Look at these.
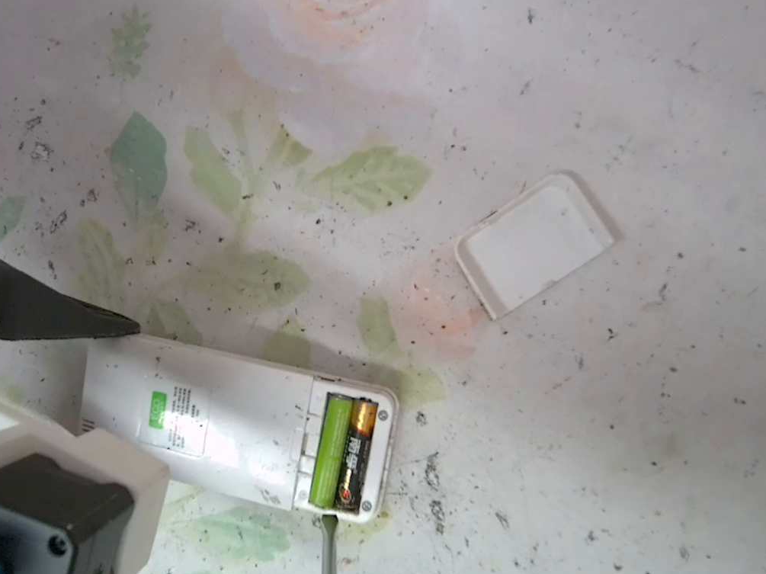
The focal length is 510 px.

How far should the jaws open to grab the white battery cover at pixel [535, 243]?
approximately 3.8 centimeters
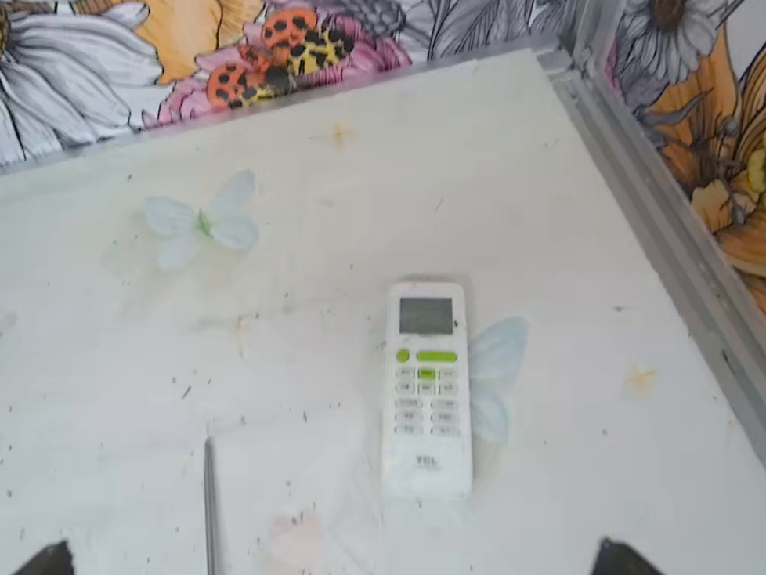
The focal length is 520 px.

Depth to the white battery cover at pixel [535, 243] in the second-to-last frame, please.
approximately 21.5 centimeters
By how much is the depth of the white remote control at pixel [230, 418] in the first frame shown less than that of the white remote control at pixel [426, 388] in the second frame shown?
13.4 centimeters
